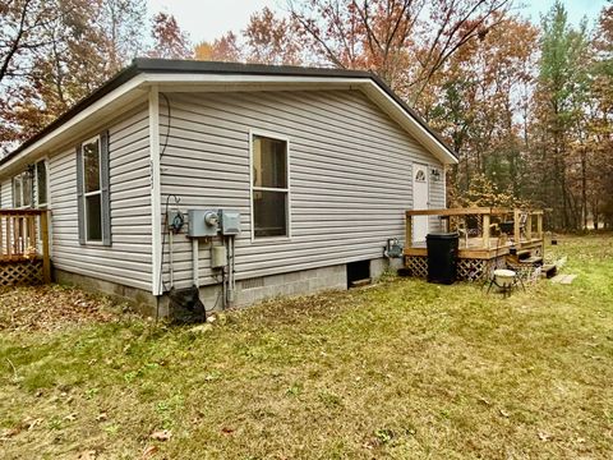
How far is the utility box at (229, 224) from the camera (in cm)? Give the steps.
Edges: (229, 210), (229, 235)
Real size ≈ 35.2 cm
Size in pixels = 235 − 210 = 25 px
Focal length ≈ 360 px
Distance from the camera = focal length × real size / size in pixels = 360 × 35.2 / 25 = 506.9 cm
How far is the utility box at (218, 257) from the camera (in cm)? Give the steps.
Edges: (218, 245), (218, 268)
Real size ≈ 31.1 cm
Size in pixels = 268 − 245 = 23 px
Distance from the camera = focal length × real size / size in pixels = 360 × 31.1 / 23 = 486.8 cm
